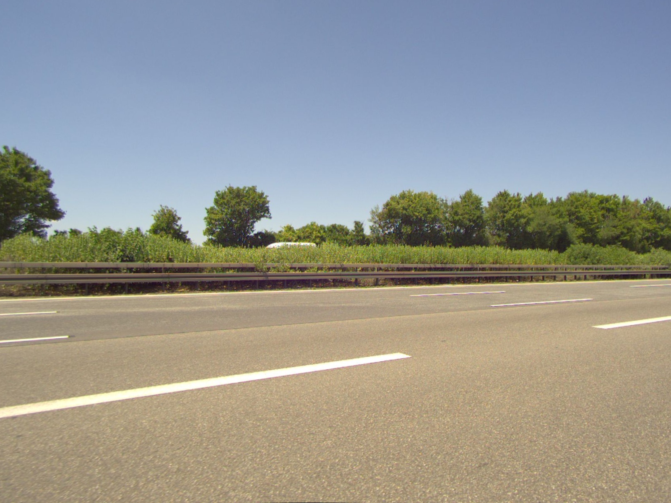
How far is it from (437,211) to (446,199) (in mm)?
6101

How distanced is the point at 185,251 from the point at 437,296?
10122 mm

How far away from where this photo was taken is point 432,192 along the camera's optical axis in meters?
57.0

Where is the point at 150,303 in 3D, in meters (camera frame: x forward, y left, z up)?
(11.94, 5.47, -1.48)

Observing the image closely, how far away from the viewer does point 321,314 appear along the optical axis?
1046cm

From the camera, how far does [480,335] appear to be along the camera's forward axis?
8179mm

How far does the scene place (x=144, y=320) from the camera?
8.91m

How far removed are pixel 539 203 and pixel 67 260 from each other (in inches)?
2812

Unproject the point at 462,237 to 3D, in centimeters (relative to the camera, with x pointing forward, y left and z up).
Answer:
(6088, -1836, 193)

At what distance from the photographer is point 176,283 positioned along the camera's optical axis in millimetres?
17426

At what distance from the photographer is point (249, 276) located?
17579 mm

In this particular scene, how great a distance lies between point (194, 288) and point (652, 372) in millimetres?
14732

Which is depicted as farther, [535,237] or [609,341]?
[535,237]

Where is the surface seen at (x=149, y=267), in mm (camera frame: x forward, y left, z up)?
(16284, 7534, -624)

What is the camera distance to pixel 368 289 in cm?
1798

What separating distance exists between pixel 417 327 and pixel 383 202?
4554cm

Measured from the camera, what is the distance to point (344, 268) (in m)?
20.9

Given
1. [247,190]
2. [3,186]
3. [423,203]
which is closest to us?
[3,186]

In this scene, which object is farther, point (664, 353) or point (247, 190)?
point (247, 190)

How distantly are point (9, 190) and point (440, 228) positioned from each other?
1982 inches

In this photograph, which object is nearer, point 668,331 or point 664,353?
point 664,353

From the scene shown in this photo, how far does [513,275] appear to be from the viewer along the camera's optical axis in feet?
95.8

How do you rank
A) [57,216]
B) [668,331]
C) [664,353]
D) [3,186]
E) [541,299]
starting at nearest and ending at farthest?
[664,353]
[668,331]
[541,299]
[3,186]
[57,216]
